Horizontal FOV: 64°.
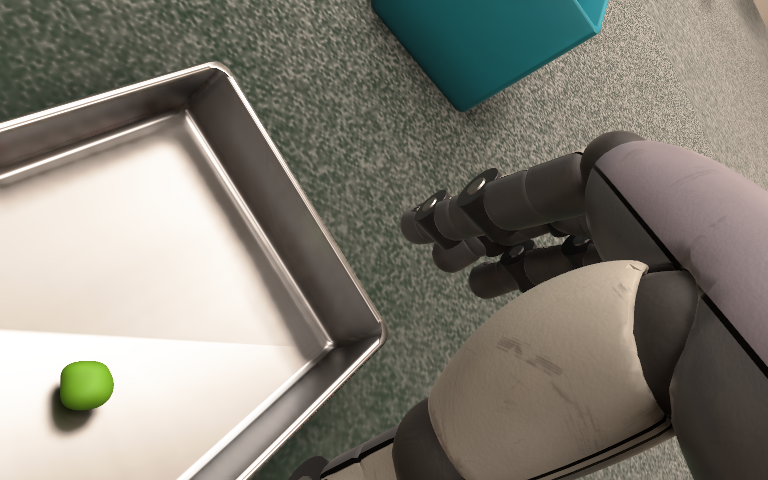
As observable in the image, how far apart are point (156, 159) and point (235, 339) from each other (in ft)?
0.348

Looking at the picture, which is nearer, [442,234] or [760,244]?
[760,244]

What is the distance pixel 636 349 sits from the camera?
0.074 m

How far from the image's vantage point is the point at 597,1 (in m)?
0.509

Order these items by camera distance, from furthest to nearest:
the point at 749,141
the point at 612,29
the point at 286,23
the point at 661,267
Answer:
the point at 749,141 > the point at 612,29 > the point at 286,23 > the point at 661,267

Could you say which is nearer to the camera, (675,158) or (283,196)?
(675,158)

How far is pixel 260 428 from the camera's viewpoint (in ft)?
1.010

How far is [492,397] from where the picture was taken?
0.083 m

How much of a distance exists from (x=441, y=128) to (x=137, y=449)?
1.166ft

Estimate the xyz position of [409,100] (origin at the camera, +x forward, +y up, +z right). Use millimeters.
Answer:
(514, 116, 21)

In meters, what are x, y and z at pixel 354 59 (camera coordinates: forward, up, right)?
(0.482, 0.141, -0.023)

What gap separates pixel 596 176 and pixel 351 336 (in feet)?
0.891

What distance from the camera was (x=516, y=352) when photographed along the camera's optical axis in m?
0.081

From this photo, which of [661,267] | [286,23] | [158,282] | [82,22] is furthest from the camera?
[286,23]

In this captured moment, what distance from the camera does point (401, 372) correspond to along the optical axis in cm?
41.3

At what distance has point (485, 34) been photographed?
1.624ft

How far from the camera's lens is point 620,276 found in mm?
79

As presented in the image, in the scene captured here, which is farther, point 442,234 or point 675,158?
point 442,234

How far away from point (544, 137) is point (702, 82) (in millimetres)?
683

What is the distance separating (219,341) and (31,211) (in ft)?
0.357

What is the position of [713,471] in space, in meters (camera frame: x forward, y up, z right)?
(0.063, -0.024, 0.034)

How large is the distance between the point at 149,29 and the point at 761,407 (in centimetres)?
37.6

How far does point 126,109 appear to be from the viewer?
30.2cm
